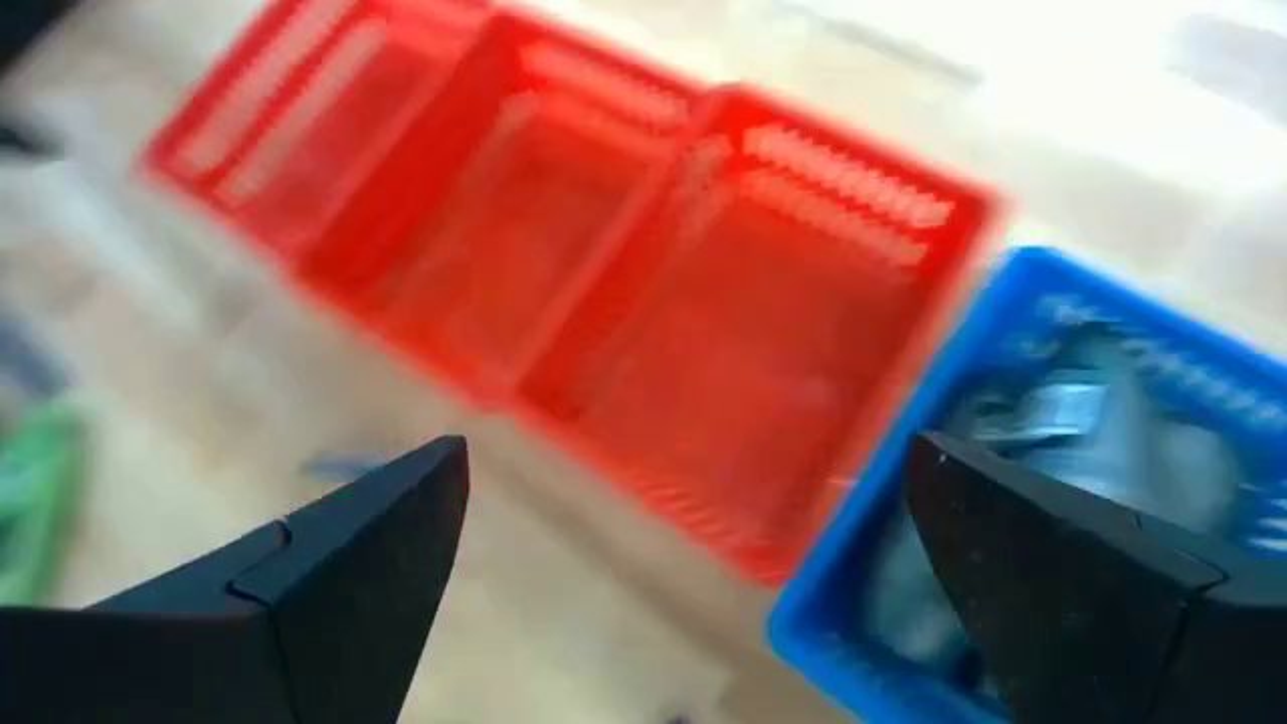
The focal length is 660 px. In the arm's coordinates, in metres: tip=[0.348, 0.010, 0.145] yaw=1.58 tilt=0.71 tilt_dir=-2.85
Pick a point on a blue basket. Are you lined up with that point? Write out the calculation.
Blue basket: at (1213, 379)
Where the gripper would land if it went straight down: (761, 530)
Offset right in the picture ≈ 0.142 m
Offset up in the picture ≈ 0.041 m
Picture right, in the arm's axes = (cos(yaw), sin(yaw)) = (cos(1.58), sin(1.58)) = (-0.009, 1.000)
Picture up, in the arm's axes = (-sin(yaw), cos(yaw)) = (-1.000, -0.009)
Move = offset right × picture right + offset up × picture up = 0.142 × (-0.009, 1.000) + 0.041 × (-1.000, -0.009) = (-0.042, 0.142) m
Target = tip + move = (0.348, 0.010) + (-0.042, 0.142) = (0.306, 0.152) m
Length of the move = √((-0.042)² + 0.142²) = 0.148 m
Lined up (within 0.02 m)? 0.148 ≥ 0.02, so no
